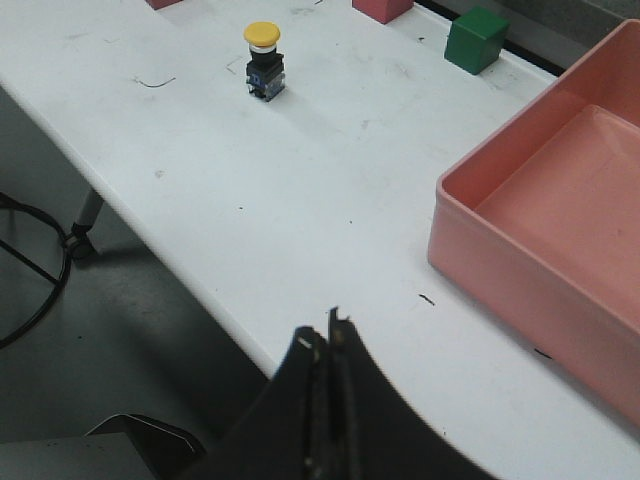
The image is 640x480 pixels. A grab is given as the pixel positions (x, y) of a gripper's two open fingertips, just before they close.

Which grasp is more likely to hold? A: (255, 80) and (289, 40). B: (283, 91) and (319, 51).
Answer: A

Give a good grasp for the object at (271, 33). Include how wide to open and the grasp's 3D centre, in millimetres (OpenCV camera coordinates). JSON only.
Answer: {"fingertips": [[236, 58], [291, 55]], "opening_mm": 59, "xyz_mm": [-57, -185, 534]}

